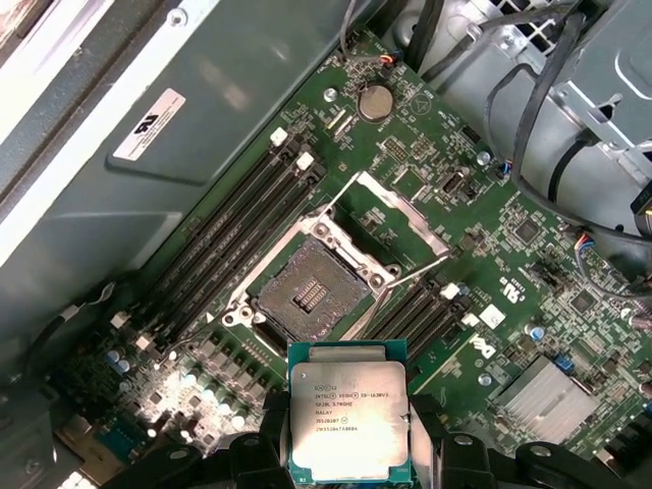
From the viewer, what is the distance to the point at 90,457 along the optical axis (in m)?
0.244

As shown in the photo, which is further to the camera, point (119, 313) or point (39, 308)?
point (119, 313)

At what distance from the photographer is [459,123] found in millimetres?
243

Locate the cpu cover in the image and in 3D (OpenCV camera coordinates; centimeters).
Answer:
(392, 218), at (4.1, -1.9, 25.0)

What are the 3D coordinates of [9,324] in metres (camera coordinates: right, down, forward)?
(-0.138, 0.033, 0.174)

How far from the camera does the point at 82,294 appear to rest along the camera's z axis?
0.219 metres

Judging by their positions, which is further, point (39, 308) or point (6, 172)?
point (39, 308)

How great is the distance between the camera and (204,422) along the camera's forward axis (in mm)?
268

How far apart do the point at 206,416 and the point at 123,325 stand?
0.265ft

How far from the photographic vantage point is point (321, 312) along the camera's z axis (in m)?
0.254

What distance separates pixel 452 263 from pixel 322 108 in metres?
0.125

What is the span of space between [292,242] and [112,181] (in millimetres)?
120

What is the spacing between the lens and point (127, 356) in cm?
26.3

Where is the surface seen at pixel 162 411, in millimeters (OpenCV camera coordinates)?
(-109, 108, 267)

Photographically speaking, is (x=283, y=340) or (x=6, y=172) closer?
(x=6, y=172)

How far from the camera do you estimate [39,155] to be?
10.3cm

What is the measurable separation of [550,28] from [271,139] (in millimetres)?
170

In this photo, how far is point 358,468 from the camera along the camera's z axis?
0.466ft
